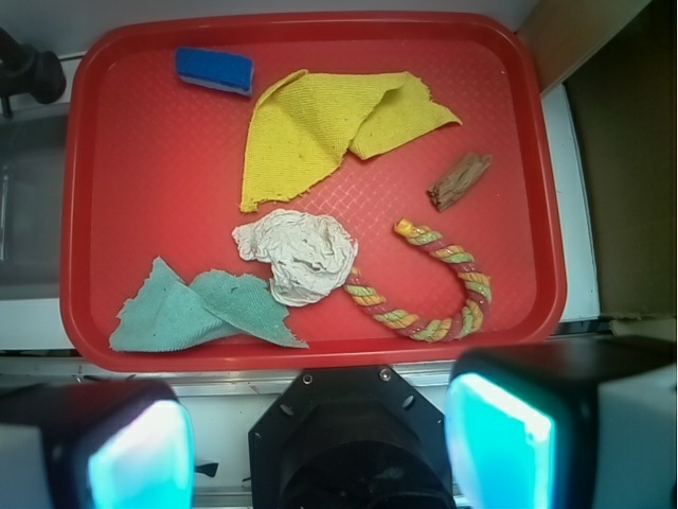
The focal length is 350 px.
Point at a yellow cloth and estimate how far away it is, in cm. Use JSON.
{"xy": [319, 132], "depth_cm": 29.0}
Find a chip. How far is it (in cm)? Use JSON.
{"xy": [461, 180], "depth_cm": 29.0}
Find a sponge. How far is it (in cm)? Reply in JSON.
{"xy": [214, 71], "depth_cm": 29.3}
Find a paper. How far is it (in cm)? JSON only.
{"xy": [299, 256], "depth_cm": 25.1}
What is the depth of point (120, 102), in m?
0.302
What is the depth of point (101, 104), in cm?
30.2
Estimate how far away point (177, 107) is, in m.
0.302
